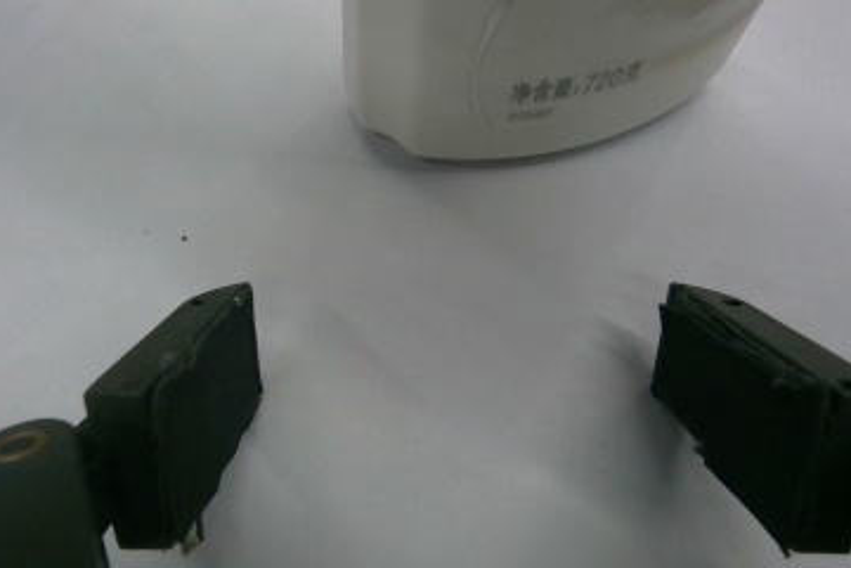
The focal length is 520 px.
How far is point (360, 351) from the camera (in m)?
0.106
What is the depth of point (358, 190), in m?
0.125
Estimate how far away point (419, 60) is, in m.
0.100
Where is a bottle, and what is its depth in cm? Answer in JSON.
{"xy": [488, 79], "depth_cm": 10.2}
